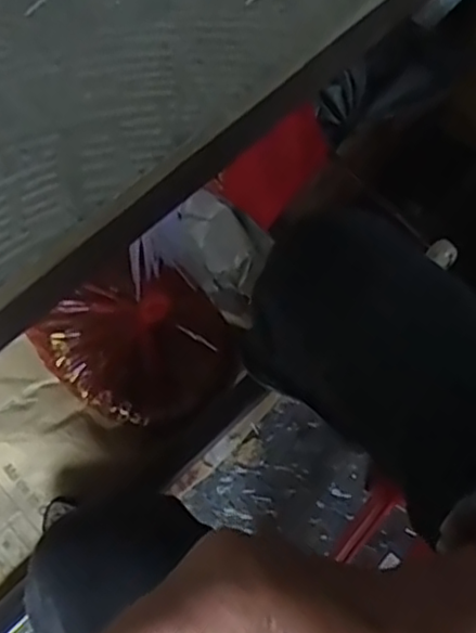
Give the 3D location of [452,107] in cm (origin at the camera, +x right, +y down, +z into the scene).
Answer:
(32.8, -31.9, 104.3)

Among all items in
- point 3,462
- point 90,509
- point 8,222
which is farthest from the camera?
point 3,462

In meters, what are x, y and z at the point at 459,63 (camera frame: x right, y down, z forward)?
(0.326, -0.374, 1.007)

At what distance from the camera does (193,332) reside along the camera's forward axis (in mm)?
1023

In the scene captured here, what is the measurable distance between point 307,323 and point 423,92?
0.684 metres

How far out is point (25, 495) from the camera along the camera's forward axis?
945 mm

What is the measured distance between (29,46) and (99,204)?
0.102 m

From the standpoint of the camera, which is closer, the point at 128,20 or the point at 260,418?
the point at 128,20

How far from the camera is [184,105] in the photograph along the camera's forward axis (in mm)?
329

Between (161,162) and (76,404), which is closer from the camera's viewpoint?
(161,162)

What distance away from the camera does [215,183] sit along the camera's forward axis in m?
0.826

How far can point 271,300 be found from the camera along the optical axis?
19.71 inches

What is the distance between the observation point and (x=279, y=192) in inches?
33.10

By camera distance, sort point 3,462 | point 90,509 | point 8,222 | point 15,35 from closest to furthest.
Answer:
1. point 8,222
2. point 15,35
3. point 90,509
4. point 3,462

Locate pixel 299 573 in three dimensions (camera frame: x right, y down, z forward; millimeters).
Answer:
(17, 72, 197)

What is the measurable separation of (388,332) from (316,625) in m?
0.273

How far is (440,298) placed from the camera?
0.459 meters

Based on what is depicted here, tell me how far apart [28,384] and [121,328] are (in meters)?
0.148

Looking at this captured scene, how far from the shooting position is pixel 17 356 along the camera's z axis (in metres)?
0.987

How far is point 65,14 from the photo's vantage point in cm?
35.6

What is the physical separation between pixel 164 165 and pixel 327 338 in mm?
193

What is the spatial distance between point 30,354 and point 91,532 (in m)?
0.593

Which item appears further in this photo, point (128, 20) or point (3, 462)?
point (3, 462)
